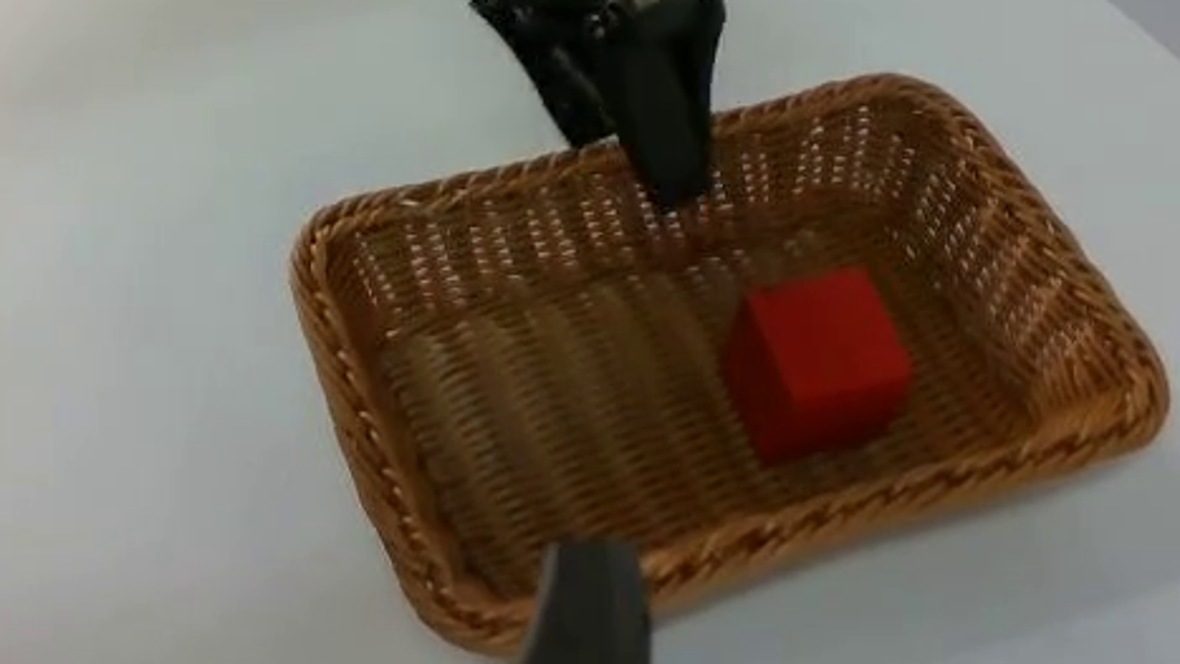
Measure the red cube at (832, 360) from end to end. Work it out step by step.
Actual size ≈ 7.0 cm
Edge pixels: (729, 385), (904, 344)
Size in the image = √((904 - 729)² + (385 - 344)²) = 180 px
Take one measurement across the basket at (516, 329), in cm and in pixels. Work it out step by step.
Actual size ≈ 30.2 cm
Edge pixels: (342, 446), (1091, 265)
Size in the image = √((1091 - 342)² + (446 - 265)²) = 771 px
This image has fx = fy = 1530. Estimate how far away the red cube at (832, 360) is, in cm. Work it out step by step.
Depth = focal length · actual size / size in the image = 1530 · 7.0 / 180 = 59.5 cm
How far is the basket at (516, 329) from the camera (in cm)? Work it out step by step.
Depth = focal length · actual size / size in the image = 1530 · 30.2 / 771 = 59.9 cm
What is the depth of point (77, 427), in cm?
60.1
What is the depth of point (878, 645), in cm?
56.5
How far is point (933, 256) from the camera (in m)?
0.667
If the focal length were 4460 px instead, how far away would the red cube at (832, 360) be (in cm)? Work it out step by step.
Depth = focal length · actual size / size in the image = 4460 · 7.0 / 180 = 173.4 cm
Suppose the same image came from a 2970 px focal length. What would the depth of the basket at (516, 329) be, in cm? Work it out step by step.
Depth = focal length · actual size / size in the image = 2970 · 30.2 / 771 = 116.3 cm
